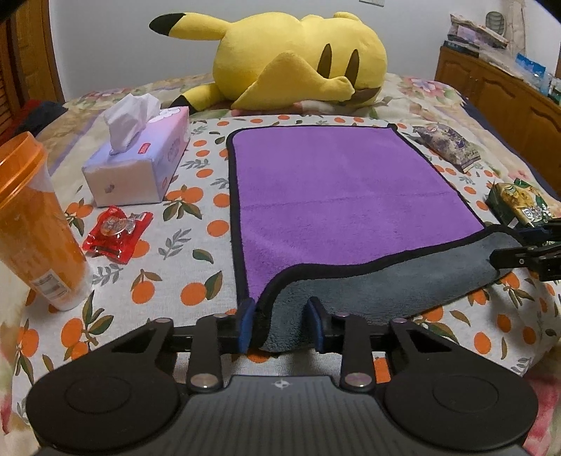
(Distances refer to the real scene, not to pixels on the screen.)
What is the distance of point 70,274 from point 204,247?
0.396 feet

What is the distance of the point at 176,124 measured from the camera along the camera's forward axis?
27.8 cm

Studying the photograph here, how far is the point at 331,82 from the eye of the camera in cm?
42.1

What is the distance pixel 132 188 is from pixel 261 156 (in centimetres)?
16.2

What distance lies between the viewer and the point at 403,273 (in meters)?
0.185

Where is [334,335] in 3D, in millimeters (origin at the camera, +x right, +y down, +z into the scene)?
(20, 37, 98)

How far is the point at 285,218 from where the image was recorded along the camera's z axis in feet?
0.795

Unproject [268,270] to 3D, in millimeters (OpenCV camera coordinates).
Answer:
(-11, 21, 202)

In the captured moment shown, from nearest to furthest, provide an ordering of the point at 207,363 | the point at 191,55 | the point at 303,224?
the point at 207,363 → the point at 303,224 → the point at 191,55

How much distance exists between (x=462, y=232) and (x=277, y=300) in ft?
0.764

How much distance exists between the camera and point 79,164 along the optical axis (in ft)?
1.125

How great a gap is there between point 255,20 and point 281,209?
17.53 inches

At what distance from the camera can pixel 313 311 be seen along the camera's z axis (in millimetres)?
119

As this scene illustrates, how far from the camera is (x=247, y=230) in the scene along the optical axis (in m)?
0.229

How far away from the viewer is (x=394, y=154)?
35.0 cm

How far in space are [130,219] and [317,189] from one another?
0.643ft

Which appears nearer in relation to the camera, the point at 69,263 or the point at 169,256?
the point at 69,263

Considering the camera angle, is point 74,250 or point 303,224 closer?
point 74,250

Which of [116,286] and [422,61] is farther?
[422,61]

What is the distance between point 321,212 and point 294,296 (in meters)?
0.123

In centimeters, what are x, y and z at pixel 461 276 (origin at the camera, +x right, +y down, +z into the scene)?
(15.3, 2.9, 18.5)

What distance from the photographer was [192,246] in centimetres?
21.9

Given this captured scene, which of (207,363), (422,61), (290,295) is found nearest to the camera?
(207,363)
